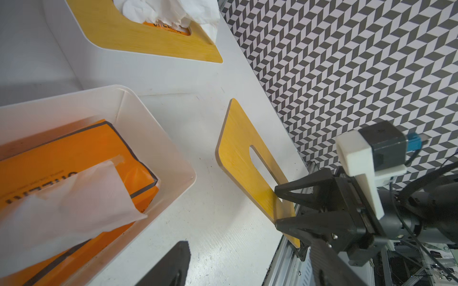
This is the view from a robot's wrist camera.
### If the white tissue box at pixel 102,67 were pushed to the left in the image, would it end up nearer the photo's centre? Format: JSON
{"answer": "no"}

### Where should a highlight box go to cover the white tissue box at pixel 102,67, right or left? Format: JSON
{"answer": "left"}

### In normalised coordinates running from -1 at the right edge to +1 at the left edge, is the orange pack at pixel 54,157's horizontal coordinate positive or negative? Format: JSON
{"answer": "positive"}

